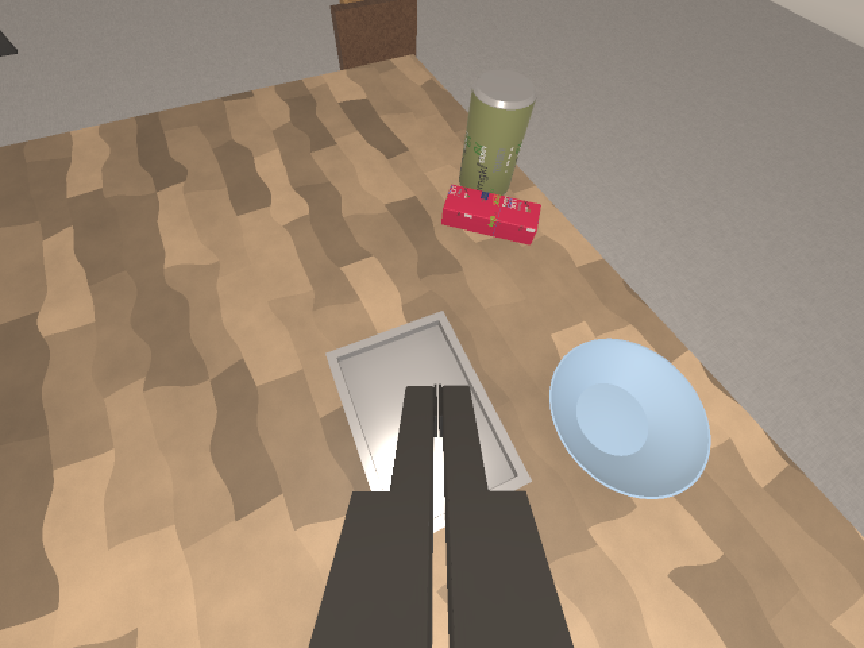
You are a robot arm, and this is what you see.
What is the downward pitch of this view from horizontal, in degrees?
62

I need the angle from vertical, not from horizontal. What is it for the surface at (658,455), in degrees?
54

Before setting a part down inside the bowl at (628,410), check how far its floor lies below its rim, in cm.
2.8

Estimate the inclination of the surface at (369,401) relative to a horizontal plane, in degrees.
0

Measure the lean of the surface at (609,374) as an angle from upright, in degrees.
55

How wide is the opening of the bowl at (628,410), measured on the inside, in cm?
13.0

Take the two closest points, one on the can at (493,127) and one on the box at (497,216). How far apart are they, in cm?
1.1

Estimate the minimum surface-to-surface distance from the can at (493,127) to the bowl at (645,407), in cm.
22.0

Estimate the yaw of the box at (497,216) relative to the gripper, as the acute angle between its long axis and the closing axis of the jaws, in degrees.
15

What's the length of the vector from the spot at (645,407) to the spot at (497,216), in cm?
24.5

